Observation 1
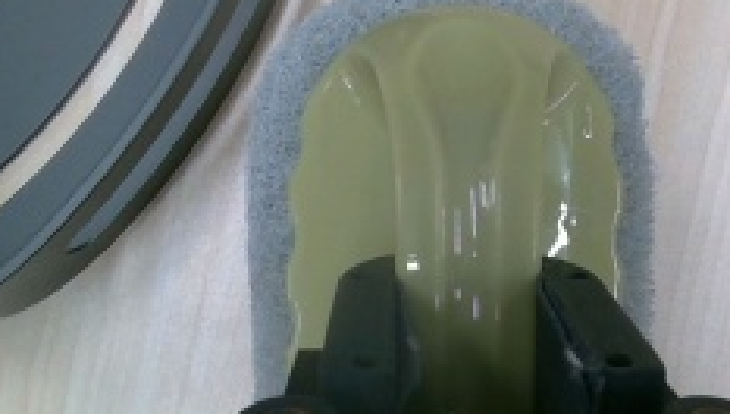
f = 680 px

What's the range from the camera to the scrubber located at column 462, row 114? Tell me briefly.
The depth is 9.7 cm.
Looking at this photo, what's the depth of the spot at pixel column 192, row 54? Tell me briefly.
It's about 15.7 cm away.
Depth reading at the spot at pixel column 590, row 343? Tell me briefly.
It's roughly 7.7 cm from the lens.
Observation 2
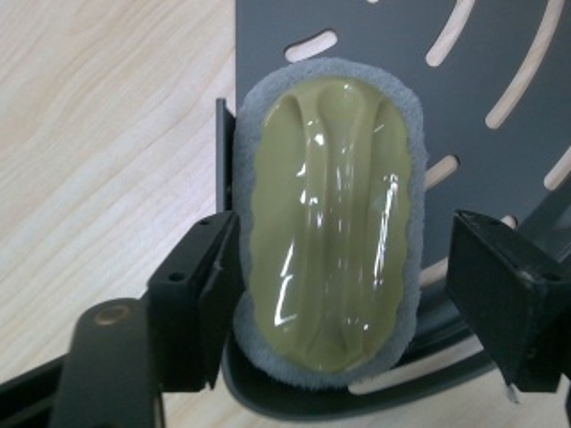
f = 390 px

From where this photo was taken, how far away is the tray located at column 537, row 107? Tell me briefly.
Close to 17.5 cm.
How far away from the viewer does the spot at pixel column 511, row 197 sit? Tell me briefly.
17.7 cm from the camera.
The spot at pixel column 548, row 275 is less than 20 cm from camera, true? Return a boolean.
true
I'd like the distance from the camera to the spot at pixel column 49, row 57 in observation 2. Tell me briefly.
18.4 cm or so.
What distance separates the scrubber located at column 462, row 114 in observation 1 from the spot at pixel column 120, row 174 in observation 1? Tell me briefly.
Looks like 9.5 cm.
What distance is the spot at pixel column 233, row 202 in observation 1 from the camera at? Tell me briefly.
It's about 19.4 cm away.
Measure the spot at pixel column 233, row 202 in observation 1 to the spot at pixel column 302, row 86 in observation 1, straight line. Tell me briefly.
I get 7.4 cm.
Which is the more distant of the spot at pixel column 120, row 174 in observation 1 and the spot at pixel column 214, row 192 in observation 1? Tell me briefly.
The farther one is the spot at pixel column 214, row 192 in observation 1.
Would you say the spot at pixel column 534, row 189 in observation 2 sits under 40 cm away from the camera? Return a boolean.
true
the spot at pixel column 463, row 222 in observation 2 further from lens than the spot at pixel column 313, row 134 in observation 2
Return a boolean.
false
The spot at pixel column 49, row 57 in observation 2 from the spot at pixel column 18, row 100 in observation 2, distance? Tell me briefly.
I get 2.5 cm.
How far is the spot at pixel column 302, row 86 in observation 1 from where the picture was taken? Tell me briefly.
I'd say 12.7 cm.
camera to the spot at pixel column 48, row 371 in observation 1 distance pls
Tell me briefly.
Depth: 19.1 cm.
